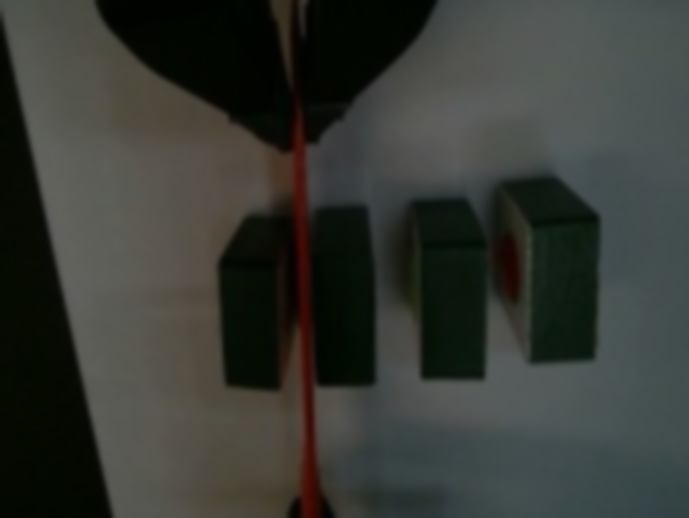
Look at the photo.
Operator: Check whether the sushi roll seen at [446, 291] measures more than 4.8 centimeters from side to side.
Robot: no
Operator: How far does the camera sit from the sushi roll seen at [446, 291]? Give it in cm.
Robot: around 13.7 centimeters
